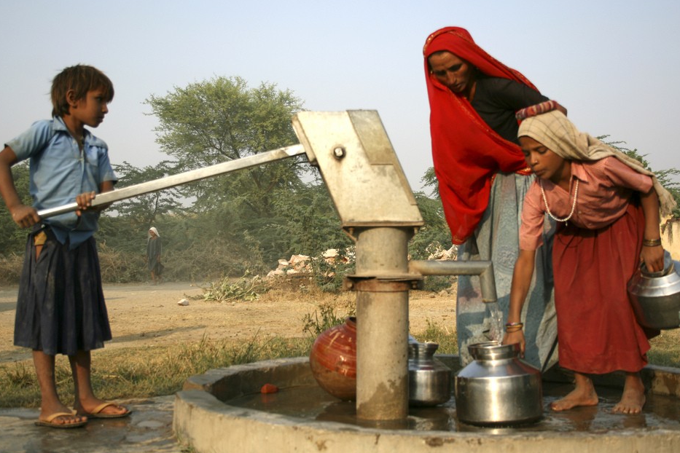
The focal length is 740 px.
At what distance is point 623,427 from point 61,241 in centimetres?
251

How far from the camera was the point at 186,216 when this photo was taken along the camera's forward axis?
26704 millimetres

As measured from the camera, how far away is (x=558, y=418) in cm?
308

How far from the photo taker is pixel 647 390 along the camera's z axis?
3.69m

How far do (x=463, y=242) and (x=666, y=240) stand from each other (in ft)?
56.4

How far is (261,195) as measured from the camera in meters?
26.9

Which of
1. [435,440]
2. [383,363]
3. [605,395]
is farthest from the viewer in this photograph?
[605,395]

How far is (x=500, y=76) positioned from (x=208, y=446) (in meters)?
2.19

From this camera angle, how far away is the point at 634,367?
317 centimetres

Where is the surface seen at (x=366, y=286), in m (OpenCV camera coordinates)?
(0.10, 0.23, 2.79)

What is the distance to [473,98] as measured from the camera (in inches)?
145

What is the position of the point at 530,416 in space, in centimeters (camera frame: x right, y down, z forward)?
(72, 71, 279)

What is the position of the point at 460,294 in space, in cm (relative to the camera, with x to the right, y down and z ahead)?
(64, 36, 397)

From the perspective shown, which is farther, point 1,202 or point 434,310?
point 1,202

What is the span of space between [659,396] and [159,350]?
13.5ft

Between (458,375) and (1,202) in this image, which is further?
(1,202)

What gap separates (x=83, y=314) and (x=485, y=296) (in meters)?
1.86

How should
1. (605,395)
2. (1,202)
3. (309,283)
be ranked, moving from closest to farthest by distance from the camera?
(605,395)
(309,283)
(1,202)

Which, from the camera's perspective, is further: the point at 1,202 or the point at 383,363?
the point at 1,202

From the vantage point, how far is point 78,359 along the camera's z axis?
11.5ft

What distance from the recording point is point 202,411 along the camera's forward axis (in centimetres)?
275

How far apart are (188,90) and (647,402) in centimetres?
2825

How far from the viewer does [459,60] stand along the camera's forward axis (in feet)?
11.6
